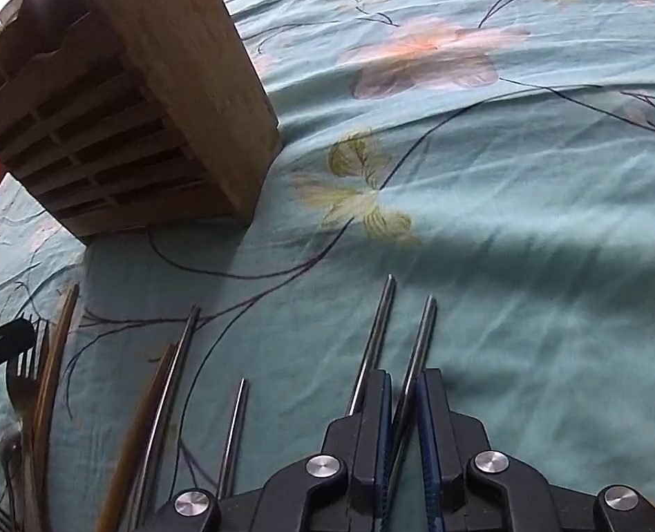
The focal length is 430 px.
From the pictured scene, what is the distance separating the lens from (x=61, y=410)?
0.181m

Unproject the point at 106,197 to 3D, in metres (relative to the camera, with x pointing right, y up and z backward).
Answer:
(-0.118, 0.036, -0.201)

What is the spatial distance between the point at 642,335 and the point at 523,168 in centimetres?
7.9

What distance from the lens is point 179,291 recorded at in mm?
187

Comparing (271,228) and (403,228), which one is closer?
(403,228)

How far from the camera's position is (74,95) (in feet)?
0.466

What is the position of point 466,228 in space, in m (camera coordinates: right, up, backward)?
(0.049, 0.014, -0.145)

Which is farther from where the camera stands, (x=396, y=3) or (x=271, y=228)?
(x=396, y=3)

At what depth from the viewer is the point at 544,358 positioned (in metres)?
0.112

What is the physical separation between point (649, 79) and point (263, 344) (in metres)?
0.213

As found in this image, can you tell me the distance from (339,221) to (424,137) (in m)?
0.054

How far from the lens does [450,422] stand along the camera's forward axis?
0.091 metres

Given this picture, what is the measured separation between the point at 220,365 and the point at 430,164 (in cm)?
11.6

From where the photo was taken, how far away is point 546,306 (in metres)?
0.119

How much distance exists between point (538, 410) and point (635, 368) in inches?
1.27

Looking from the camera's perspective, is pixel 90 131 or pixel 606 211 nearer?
pixel 606 211

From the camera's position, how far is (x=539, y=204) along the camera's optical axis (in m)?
0.138

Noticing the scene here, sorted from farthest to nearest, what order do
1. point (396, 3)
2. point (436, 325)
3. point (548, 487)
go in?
point (396, 3), point (436, 325), point (548, 487)

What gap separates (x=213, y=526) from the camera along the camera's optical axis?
6.6 centimetres

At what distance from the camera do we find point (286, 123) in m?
0.223

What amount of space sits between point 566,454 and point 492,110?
145mm

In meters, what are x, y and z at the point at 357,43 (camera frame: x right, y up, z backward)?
(0.015, 0.145, -0.251)

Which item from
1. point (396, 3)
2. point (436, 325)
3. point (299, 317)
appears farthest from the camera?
point (396, 3)
